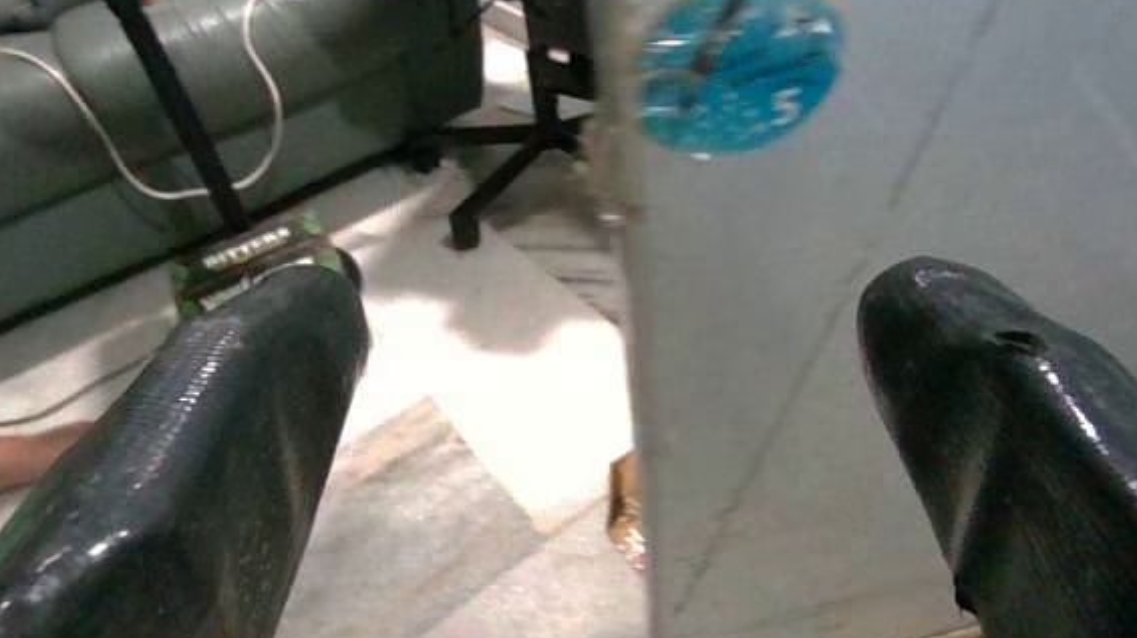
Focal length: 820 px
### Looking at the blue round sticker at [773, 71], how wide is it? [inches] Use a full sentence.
From the image, the width of the blue round sticker at [773, 71] is estimated at 3 inches.

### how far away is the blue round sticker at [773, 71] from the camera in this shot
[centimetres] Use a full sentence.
Looking through the camera, the blue round sticker at [773, 71] is about 30 centimetres away.

